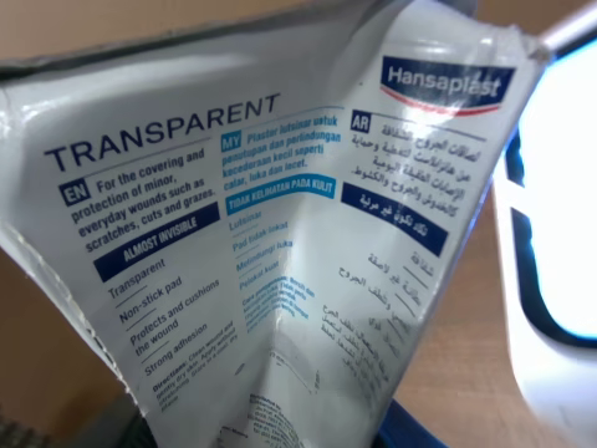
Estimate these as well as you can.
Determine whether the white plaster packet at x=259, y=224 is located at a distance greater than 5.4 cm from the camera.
yes
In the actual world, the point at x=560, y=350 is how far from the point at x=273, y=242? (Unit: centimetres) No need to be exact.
9 cm
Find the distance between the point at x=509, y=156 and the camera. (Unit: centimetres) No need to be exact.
14 cm
